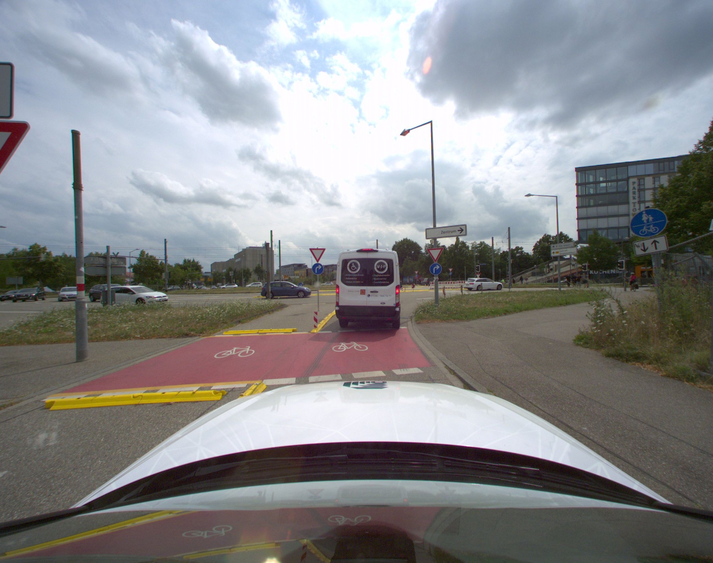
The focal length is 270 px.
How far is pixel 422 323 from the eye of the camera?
9562mm

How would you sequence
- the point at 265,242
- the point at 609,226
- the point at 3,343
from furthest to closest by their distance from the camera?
the point at 609,226 → the point at 265,242 → the point at 3,343

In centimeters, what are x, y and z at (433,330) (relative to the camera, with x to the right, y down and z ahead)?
(221, 153, 818)

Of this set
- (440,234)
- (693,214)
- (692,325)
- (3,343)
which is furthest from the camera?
(693,214)

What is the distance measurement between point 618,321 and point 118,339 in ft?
39.6

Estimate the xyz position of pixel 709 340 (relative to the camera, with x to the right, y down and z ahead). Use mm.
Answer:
(4601, 787, 3529)

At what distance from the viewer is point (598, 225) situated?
6654 centimetres

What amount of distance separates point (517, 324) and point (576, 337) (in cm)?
281

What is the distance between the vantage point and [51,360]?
547 centimetres

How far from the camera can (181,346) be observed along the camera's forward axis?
6.44 m

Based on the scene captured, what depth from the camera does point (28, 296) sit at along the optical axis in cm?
3014

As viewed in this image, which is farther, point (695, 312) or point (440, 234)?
point (440, 234)

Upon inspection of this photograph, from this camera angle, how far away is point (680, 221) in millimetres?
21811

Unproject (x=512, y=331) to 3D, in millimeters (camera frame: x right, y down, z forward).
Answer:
(4243, 1423, 7515)

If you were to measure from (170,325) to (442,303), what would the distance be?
12.2m

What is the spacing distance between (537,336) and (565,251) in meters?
25.2

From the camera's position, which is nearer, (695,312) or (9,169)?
(9,169)

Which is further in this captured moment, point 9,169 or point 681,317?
point 681,317

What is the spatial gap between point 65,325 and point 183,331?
4914 millimetres

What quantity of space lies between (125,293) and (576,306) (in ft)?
89.4

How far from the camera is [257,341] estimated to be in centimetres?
677

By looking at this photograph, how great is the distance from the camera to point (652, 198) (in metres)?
24.7

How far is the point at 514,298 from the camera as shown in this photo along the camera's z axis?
721 inches
